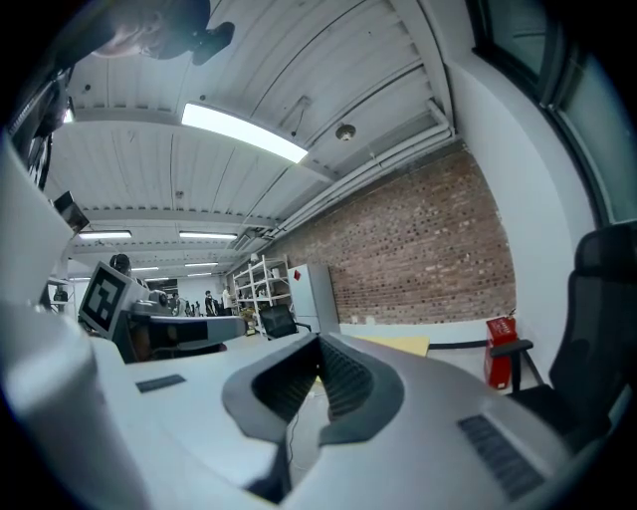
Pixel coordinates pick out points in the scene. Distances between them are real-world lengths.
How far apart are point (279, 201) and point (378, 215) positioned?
1880 mm

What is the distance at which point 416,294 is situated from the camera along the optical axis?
5.629 ft

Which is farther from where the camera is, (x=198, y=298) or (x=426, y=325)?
(x=198, y=298)

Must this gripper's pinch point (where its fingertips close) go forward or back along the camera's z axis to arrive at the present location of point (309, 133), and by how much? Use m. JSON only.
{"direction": "forward", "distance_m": 1.322}

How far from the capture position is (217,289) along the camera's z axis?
4848 millimetres

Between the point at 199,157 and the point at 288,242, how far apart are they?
249.6 cm

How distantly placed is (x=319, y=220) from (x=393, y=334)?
90.76 inches

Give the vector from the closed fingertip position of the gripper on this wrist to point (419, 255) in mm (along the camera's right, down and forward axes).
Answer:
(1268, -83, 1587)

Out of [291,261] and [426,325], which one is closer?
[426,325]

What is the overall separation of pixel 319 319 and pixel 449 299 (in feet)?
5.83

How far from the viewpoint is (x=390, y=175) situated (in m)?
1.88

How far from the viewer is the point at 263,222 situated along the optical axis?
3237 mm

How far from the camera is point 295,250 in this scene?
3.37m

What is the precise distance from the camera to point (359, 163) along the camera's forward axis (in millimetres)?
2096

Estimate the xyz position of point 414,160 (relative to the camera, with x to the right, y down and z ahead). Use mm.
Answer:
(1283, -1313, 1625)

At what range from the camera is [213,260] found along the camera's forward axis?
4.50 m

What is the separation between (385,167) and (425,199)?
65.7 cm

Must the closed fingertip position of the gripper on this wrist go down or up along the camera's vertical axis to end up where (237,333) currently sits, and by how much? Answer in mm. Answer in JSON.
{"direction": "down", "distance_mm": 35}

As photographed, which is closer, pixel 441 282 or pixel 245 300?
pixel 441 282

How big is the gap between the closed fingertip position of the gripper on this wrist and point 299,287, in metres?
2.33

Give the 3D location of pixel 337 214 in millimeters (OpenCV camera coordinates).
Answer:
(317, -753, 2544)

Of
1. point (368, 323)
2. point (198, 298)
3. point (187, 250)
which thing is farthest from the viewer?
point (198, 298)

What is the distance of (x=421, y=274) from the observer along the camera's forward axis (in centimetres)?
167.9

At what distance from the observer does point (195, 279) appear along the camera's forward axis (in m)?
4.39

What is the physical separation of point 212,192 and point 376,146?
257.1 cm

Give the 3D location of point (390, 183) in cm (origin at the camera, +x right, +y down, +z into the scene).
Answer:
(100.7, -105.2, 188.9)

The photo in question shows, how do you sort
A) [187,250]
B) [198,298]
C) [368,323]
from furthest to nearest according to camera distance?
[198,298] > [187,250] > [368,323]
